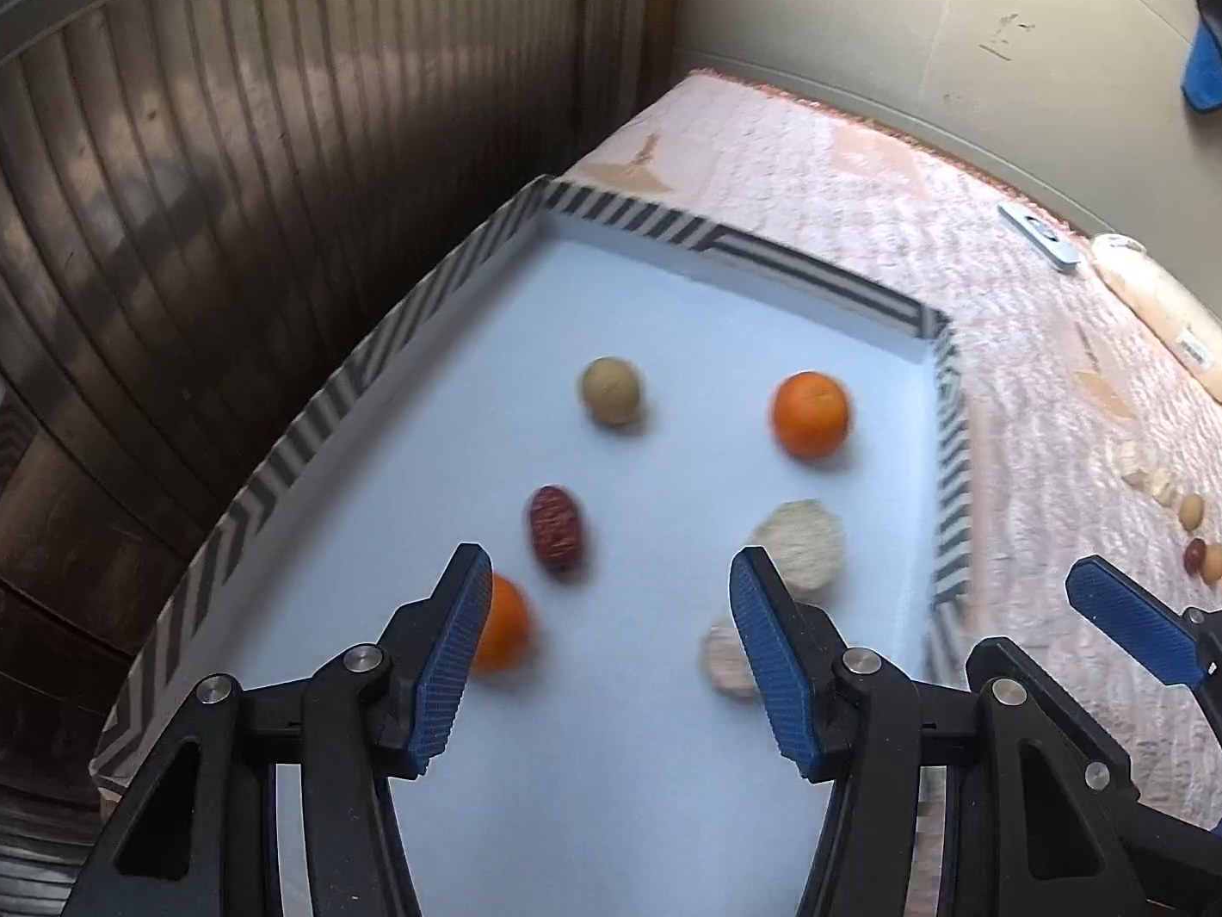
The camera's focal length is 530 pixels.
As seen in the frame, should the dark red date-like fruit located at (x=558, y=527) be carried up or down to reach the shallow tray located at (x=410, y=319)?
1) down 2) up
2
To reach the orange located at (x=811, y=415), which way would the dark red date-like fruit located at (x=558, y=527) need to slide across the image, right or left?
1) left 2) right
2
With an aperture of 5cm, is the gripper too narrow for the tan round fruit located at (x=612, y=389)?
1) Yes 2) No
2
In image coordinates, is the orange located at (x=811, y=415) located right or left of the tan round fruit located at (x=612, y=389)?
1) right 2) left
1
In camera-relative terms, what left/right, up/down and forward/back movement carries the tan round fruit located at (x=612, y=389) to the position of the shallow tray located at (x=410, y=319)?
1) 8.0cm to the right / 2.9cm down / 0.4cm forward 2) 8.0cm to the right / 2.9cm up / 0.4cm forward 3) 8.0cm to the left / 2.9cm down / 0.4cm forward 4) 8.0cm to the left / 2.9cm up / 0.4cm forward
4
